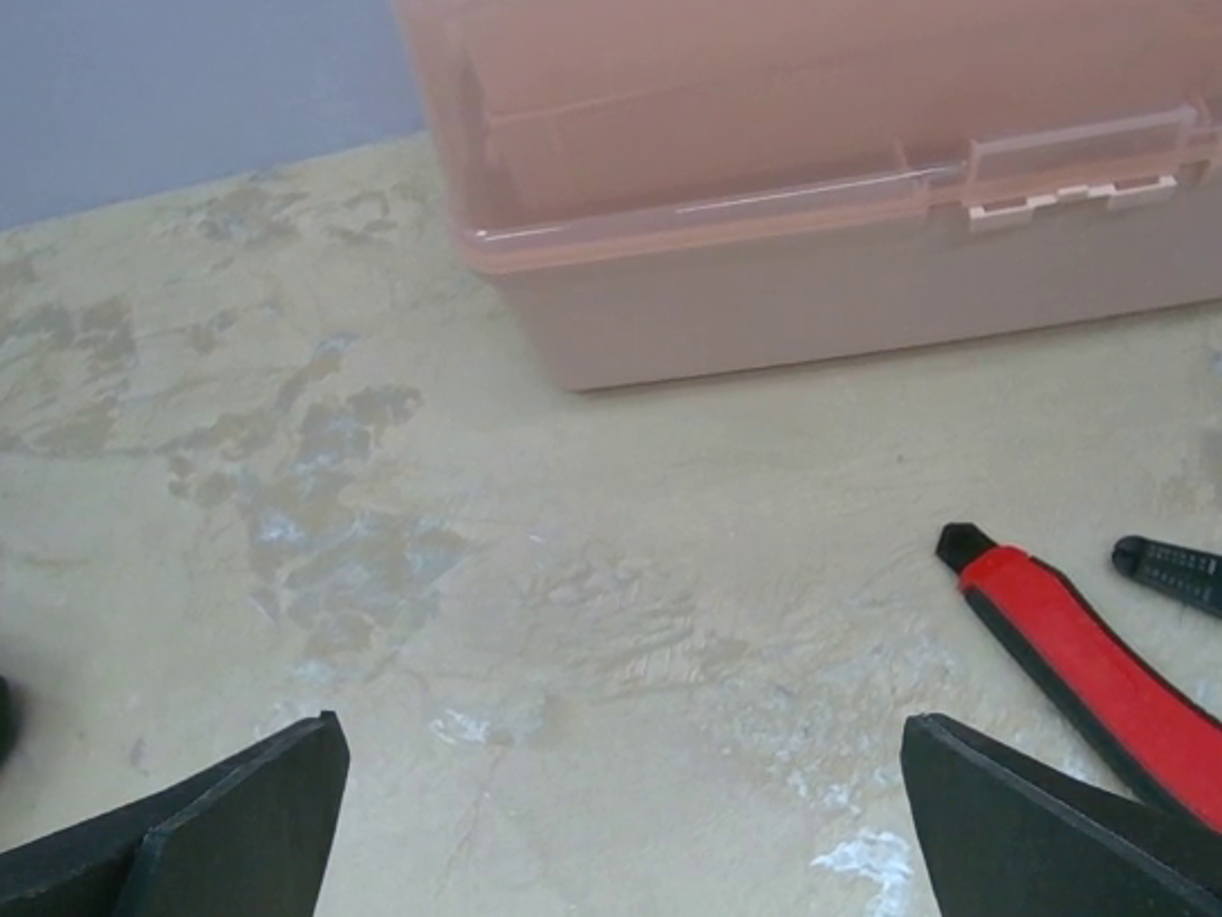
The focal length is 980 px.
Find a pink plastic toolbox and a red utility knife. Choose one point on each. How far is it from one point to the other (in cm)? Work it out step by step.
Pink plastic toolbox: at (808, 151), depth ~ 33.0 cm
Red utility knife: at (1205, 774), depth ~ 31.3 cm
Difference in the image plane ~ 24.3 cm
Depth difference = 33.0 - 31.3 = 1.7 cm
Distance = sqrt(difference in the image plane**2 + depth difference**2) = sqrt(24.3**2 + 1.7**2) = 24.4 cm
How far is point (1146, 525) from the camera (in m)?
0.376
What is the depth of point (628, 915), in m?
0.340
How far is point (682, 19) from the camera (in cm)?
29.4
